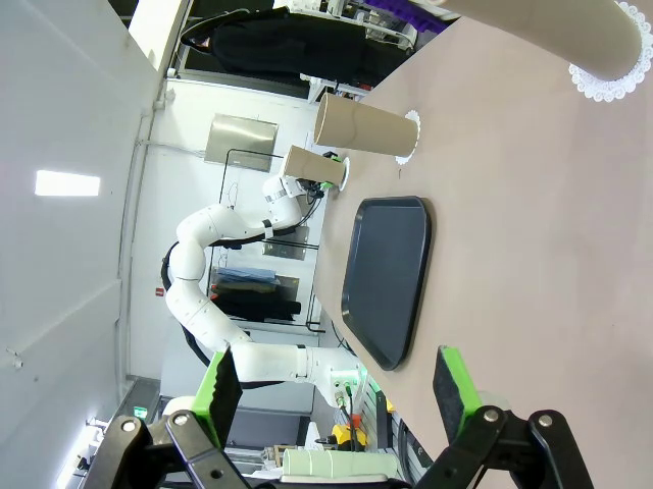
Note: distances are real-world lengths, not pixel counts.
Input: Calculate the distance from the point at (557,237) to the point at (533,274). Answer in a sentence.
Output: The straight-line distance between the point at (557,237) and the point at (533,274) is 1.6 in.
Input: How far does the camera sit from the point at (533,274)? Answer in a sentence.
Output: The image puts the point at (533,274) at a depth of 11.5 in.
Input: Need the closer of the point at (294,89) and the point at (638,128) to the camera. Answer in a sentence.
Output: Comparing the point at (294,89) and the point at (638,128), the smaller distance from the camera belongs to the point at (638,128).
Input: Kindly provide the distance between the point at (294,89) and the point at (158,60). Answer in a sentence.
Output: The Euclidean distance from the point at (294,89) to the point at (158,60) measures 67.1 in.
